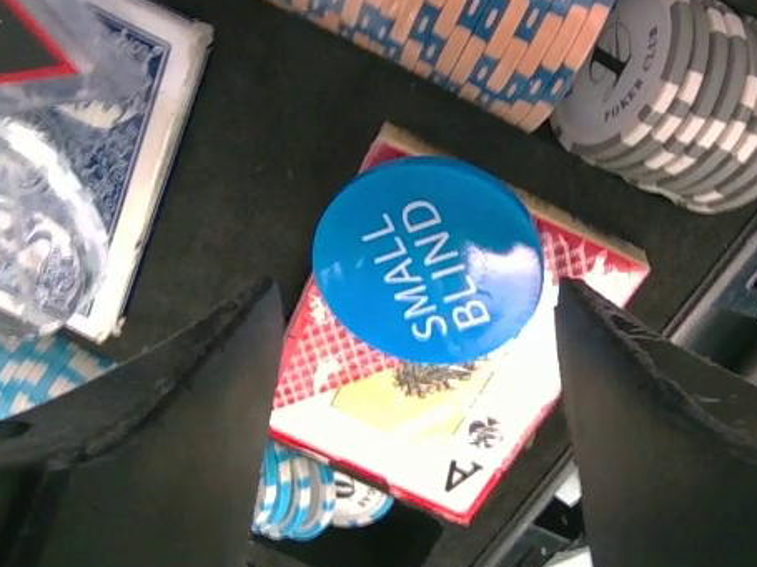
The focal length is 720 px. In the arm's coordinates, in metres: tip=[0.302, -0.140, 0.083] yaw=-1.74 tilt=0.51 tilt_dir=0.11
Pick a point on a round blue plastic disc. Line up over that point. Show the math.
Round blue plastic disc: pixel (428, 251)
Spot straight below the gripper: (420, 282)
Offset right in the image: about 0.002 m
Offset up in the image: about 0.007 m
Image right, in the arm's axes = (cos(yaw), sin(yaw)) = (cos(-1.74), sin(-1.74)) = (-0.168, -0.986)
Image up, in the arm's axes = (-sin(yaw), cos(yaw)) = (0.986, -0.168)
Move = offset right * image right + offset up * image up = 0.002 * (-0.168, -0.986) + 0.007 * (0.986, -0.168) = (0.007, -0.003) m
Target = tip + move = (0.302, -0.140) + (0.007, -0.003) = (0.309, -0.143) m
Distance to move = sqrt(0.007^2 + (-0.003)^2) = 0.008 m
Lined up before moving (within 0.02 m)? 0.008 < 0.02, so yes
